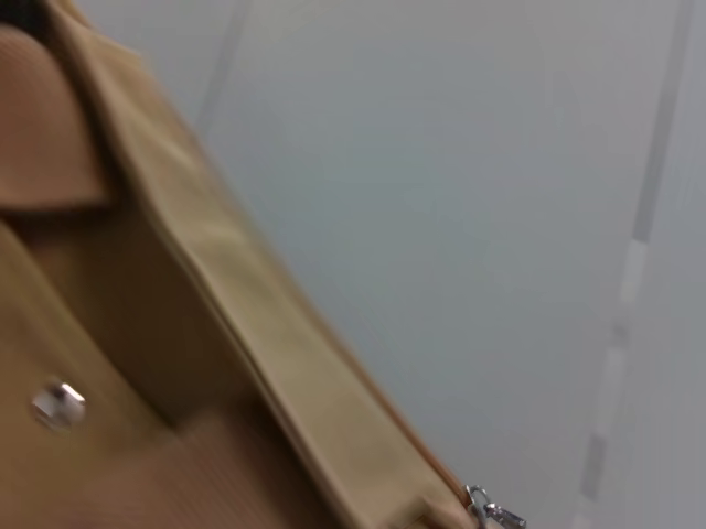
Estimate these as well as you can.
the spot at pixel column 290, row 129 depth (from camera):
23.8 inches.
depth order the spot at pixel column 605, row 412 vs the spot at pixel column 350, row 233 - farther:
The spot at pixel column 350, row 233.
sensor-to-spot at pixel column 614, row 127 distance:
20.0 inches.
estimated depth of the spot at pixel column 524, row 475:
18.4 inches.
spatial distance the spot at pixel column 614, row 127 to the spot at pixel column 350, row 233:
8.7 inches.
